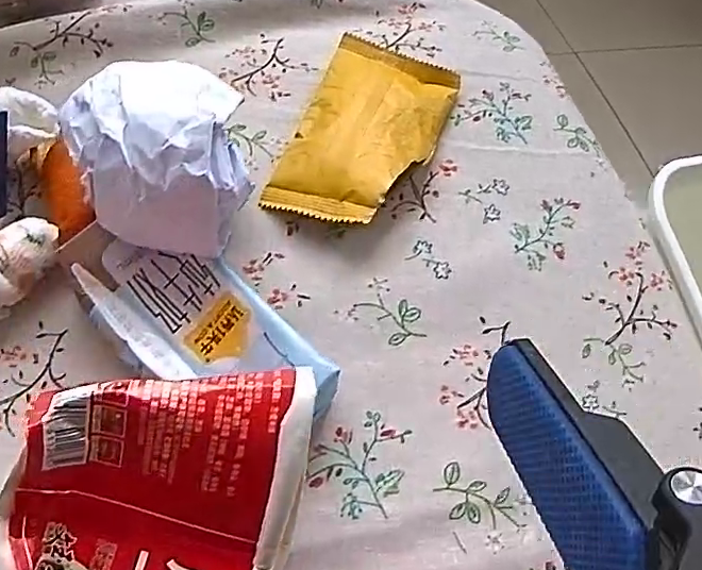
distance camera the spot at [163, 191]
23.1 cm
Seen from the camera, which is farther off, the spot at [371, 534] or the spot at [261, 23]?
the spot at [261, 23]
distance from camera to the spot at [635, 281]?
32.3 cm
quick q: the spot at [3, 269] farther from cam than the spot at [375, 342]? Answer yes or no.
no
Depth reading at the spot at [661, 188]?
35.2 cm
